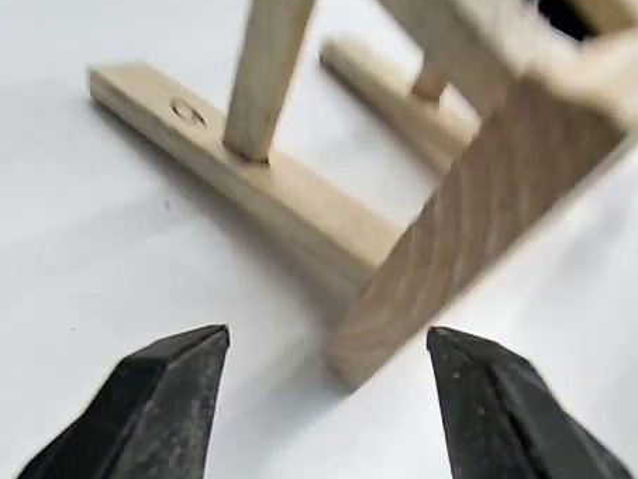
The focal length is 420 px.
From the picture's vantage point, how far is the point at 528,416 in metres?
0.06

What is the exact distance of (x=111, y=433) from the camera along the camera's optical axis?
0.06m

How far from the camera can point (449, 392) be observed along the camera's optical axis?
0.08 metres

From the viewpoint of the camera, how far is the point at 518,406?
0.06 metres

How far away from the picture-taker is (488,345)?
80 mm

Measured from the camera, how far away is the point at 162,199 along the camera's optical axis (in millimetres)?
234

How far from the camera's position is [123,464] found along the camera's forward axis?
0.171 feet

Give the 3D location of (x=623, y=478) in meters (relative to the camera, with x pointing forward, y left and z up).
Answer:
(0.053, -0.041, -0.032)

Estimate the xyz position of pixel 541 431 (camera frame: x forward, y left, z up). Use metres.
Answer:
(0.057, -0.031, -0.027)

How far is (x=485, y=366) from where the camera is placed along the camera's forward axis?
7.0 cm

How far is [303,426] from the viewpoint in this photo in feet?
0.54
